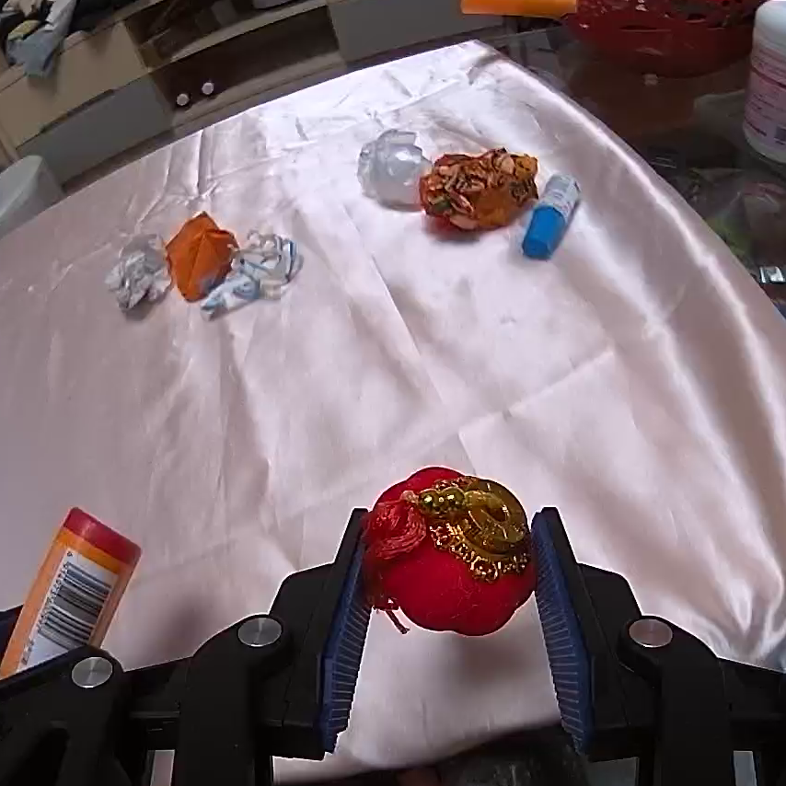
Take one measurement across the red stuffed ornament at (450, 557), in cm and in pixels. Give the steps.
Real span ~ 3.4 cm
Edge pixels: (441, 633), (461, 473)
Apparent span = sqrt((461 - 441)**2 + (633 - 473)**2) = 161 px
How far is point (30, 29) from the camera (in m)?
1.039
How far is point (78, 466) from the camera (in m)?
0.255
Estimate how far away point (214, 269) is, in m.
0.304
